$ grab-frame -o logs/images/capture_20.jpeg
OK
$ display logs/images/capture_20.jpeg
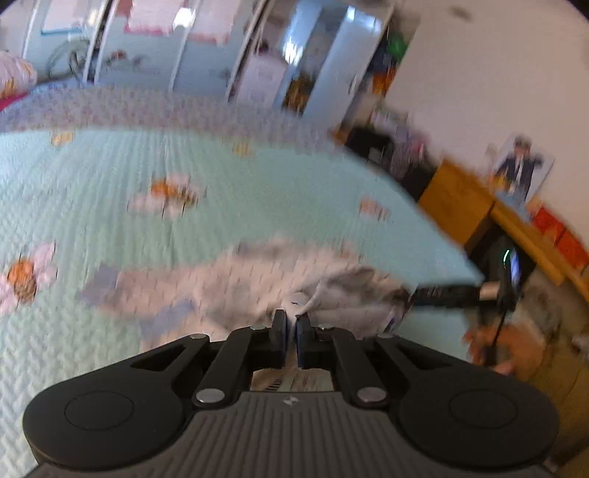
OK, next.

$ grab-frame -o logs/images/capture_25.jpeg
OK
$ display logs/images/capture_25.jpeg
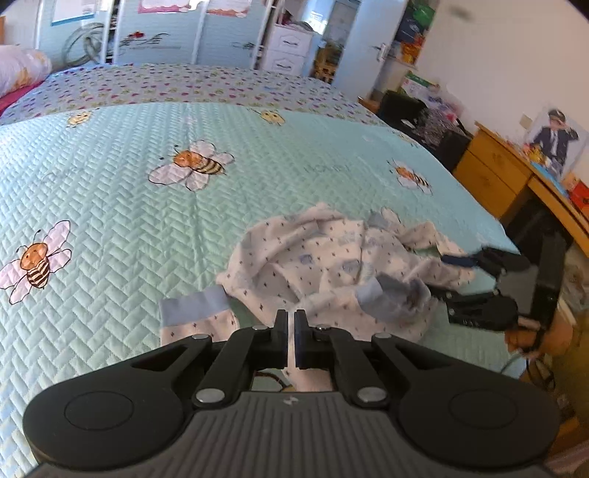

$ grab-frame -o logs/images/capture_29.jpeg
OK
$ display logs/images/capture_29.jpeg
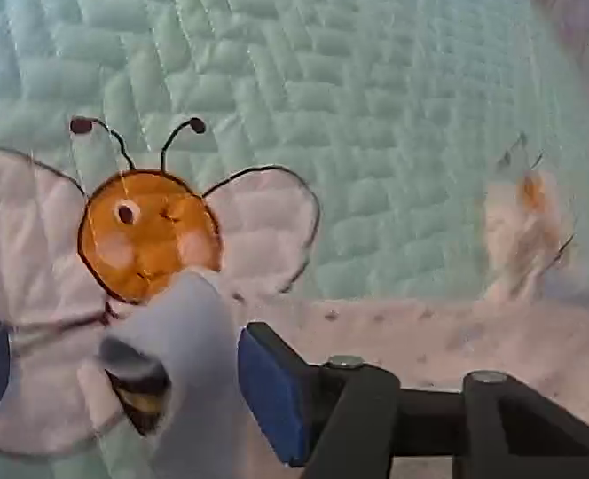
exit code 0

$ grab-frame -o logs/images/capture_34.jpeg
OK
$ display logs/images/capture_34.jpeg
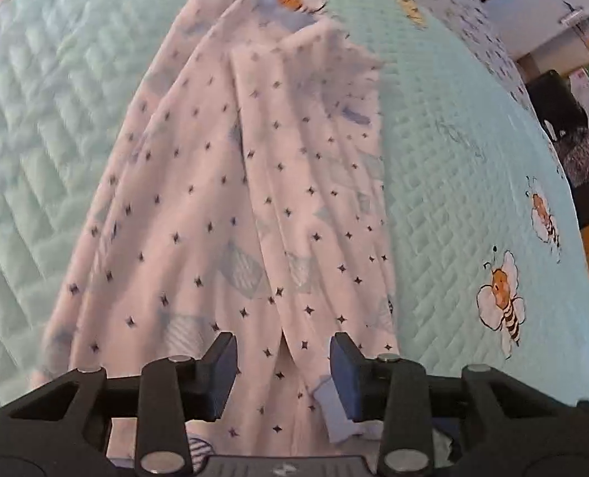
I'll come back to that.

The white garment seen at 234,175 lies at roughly 9.1 inches from the camera.
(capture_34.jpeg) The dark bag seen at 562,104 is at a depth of 61.7 inches.
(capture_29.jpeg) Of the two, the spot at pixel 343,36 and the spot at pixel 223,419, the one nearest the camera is the spot at pixel 223,419.
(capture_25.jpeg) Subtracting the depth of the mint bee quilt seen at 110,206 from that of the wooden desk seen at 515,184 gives 25.6 inches.
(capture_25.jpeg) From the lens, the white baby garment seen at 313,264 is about 14.2 inches away.
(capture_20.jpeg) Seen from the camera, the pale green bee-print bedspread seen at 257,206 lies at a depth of 23.2 inches.
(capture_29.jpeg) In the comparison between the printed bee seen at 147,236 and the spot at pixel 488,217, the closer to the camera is the printed bee seen at 147,236.
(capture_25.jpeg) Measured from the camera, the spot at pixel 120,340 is 9.1 inches away.
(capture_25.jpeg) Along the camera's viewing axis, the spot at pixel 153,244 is 12.9 inches out.
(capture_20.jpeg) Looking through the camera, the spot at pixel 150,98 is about 41.0 inches away.
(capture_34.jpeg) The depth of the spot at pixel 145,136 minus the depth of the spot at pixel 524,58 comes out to -81.9 inches.
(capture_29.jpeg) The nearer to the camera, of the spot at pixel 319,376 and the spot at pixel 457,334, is the spot at pixel 319,376.
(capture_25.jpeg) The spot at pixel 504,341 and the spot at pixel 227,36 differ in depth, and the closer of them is the spot at pixel 504,341.
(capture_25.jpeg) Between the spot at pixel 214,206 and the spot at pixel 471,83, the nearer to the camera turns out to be the spot at pixel 214,206.
